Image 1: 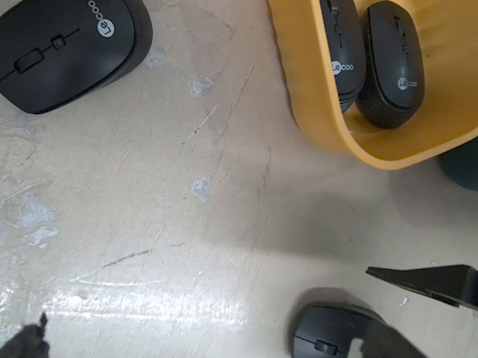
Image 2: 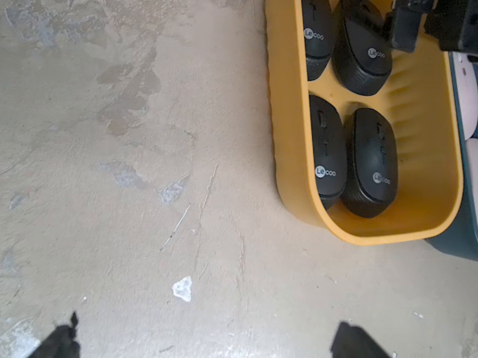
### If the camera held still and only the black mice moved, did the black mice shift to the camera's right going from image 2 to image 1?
no

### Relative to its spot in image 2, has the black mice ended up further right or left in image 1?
left

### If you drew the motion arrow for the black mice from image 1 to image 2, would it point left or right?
right

